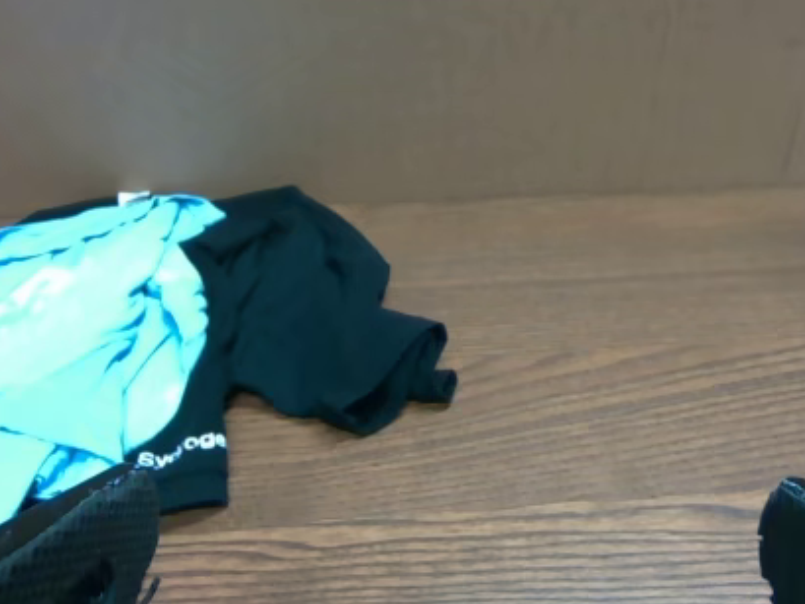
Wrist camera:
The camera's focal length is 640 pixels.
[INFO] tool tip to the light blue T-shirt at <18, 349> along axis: 23.7 centimetres
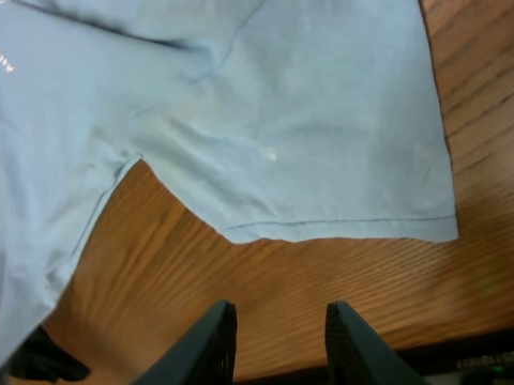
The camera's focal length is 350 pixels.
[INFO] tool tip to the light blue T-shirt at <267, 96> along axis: 13.0 centimetres
